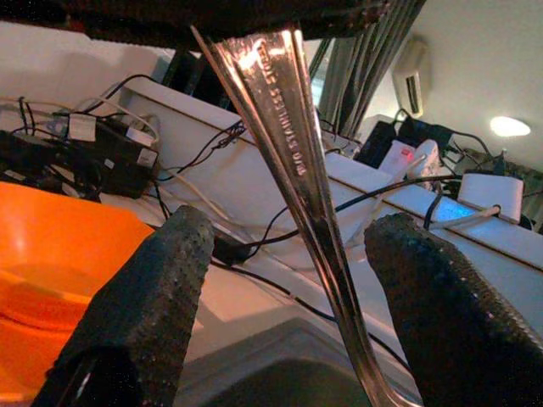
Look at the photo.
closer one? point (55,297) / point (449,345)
point (449,345)
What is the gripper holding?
It is holding a shiny metal utensil by its handle.
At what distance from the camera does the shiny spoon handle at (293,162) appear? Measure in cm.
7.6 centimetres
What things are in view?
Metal utensil, orange container, cables, black and white boxes, curtain, gripper fingers
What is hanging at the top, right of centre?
Curtain
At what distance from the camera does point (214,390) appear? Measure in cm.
25.9 centimetres
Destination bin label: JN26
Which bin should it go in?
Bin JN26
